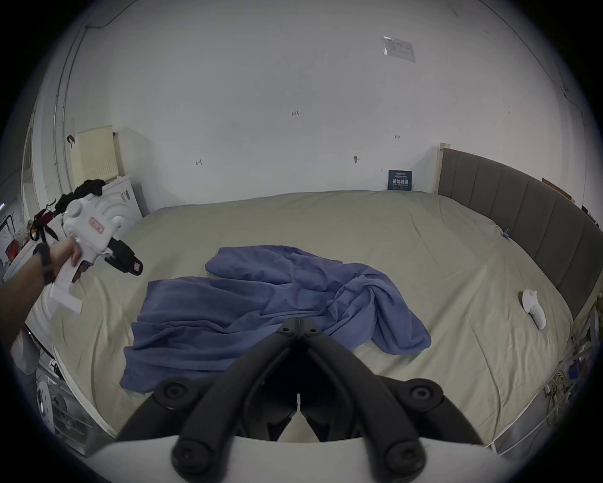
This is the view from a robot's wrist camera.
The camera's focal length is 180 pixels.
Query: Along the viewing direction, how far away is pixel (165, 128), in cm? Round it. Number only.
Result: 81
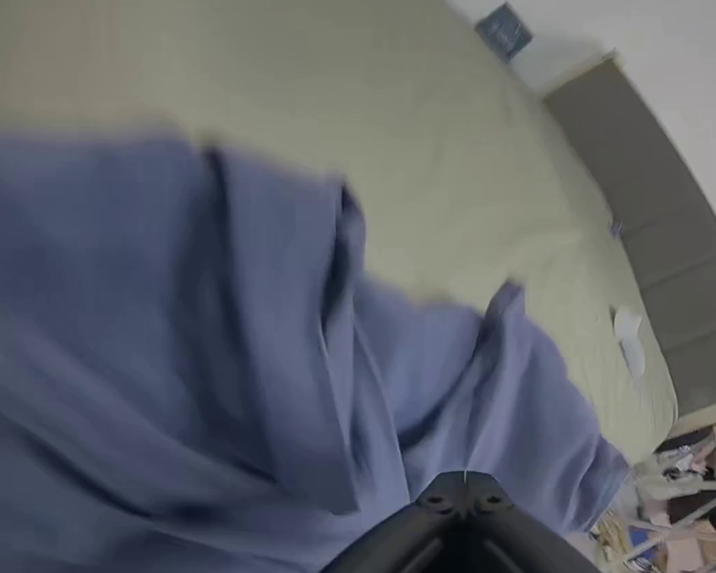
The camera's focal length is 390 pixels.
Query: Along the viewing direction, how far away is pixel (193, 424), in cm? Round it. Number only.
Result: 12
